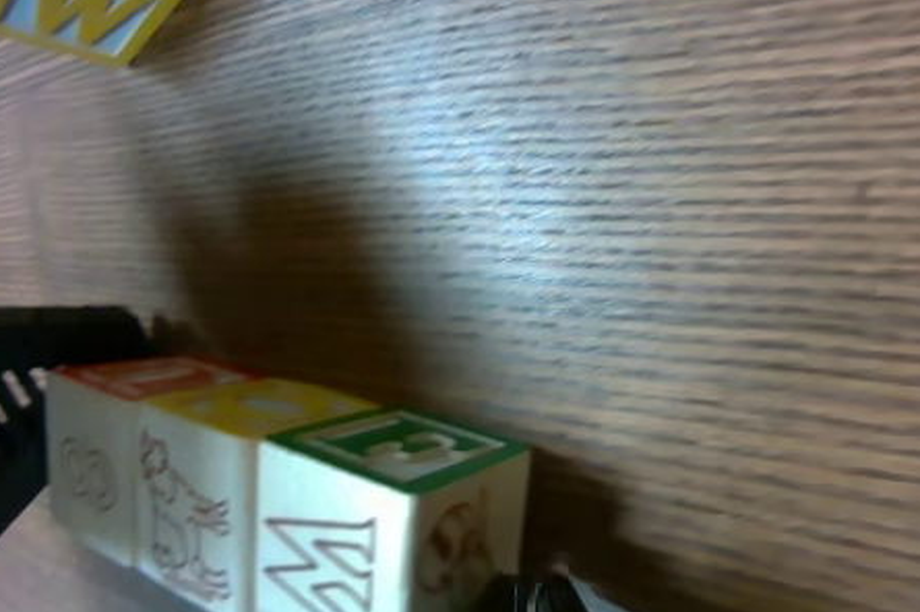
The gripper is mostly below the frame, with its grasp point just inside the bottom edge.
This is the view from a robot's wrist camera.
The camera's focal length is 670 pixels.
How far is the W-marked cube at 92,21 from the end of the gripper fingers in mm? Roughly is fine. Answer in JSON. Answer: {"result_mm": 138}
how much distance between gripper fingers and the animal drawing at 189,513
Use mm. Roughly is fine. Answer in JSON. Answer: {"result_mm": 53}
